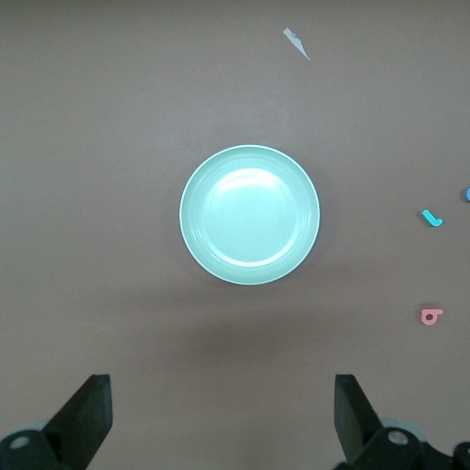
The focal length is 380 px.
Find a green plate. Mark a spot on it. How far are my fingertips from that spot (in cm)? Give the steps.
Where the fingertips would meet: at (223, 382), depth: about 16.4 cm
Green plate: at (250, 214), depth: about 55.4 cm
Forward = object depth - fingertip depth = 55.4 - 16.4 = 39.0 cm
Right of the fingertips: about 1.4 cm
Down from the fingertips: about -9.8 cm
Straight-line distance = sqrt(forward^2 + right^2 + down^2) = sqrt(39.0^2 + 1.4^2 + (-9.8)^2) = 40.2 cm
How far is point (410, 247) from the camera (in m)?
0.565
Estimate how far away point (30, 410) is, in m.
0.591
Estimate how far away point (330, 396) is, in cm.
59.0
